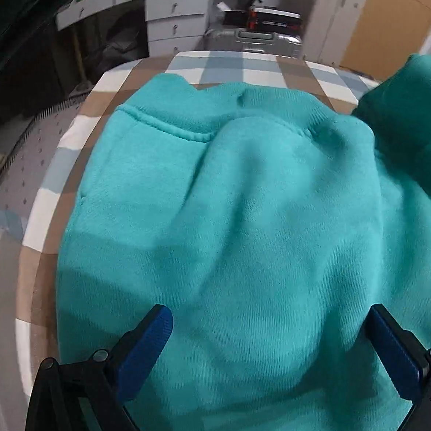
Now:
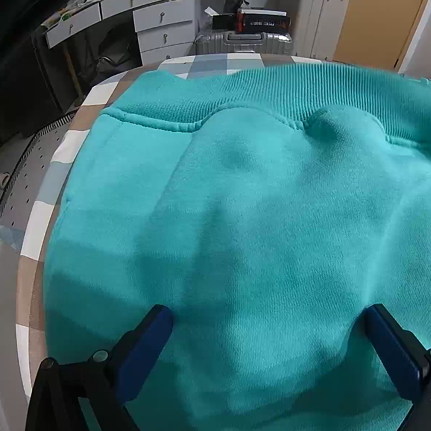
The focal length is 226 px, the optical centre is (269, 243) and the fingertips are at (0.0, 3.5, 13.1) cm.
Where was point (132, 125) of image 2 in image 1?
[148, 126]
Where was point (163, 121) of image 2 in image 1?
[178, 127]
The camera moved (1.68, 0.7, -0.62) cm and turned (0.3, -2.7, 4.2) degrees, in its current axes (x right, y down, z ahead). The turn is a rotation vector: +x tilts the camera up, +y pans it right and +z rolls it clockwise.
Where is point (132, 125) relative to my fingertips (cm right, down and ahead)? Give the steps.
Match in image 1: (148, 126)
Lens distortion: too large to triangulate
Estimated depth ≈ 21.2 cm
Right of the camera ≈ -16.7 cm
Down from the camera ≈ -14.5 cm
Offset = (right, down, depth) − fingertips = (-16.7, -14.5, 21.2) − (0.0, 3.5, 13.1) = (-16.7, -18.0, 8.1) cm
Between the fingers? no
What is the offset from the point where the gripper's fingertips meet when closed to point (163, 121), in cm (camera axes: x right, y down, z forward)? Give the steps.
Match in image 1: (178, 127)
Lens distortion: too large to triangulate
Estimated depth ≈ 15.5 cm
Right of the camera ≈ -8.9 cm
Down from the camera ≈ -10.4 cm
Offset = (right, down, depth) − fingertips = (-8.9, -10.4, 15.5) − (0.0, 3.5, 13.1) = (-8.9, -13.9, 2.4) cm
Between the fingers? no
